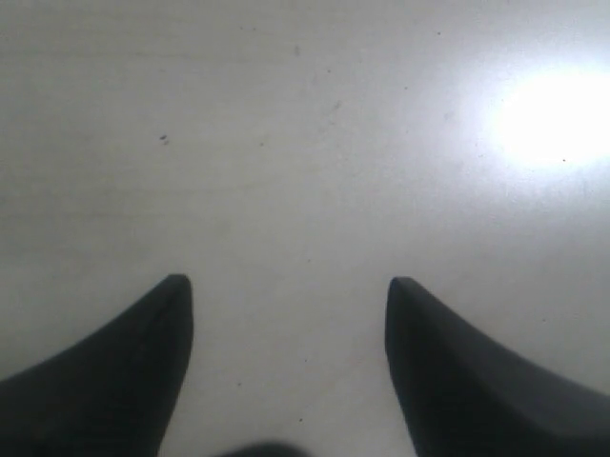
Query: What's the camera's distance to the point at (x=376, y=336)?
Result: The depth is 197 millimeters.
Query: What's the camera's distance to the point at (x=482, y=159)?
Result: The depth is 255 millimeters.
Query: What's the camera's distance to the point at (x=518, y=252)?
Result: The depth is 280 millimeters.
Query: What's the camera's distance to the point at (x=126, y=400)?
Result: The depth is 74 millimeters.
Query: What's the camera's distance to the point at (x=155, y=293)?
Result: The depth is 102 millimeters.
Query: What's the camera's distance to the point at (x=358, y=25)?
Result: The depth is 195 millimeters.
